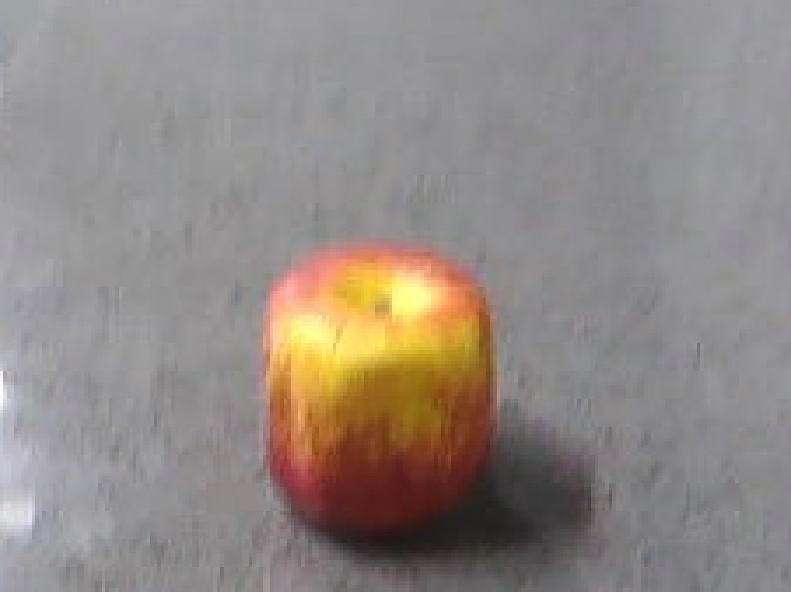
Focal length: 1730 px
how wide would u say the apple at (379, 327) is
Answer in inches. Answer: 2.3 inches
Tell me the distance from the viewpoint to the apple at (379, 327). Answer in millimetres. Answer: 448 millimetres
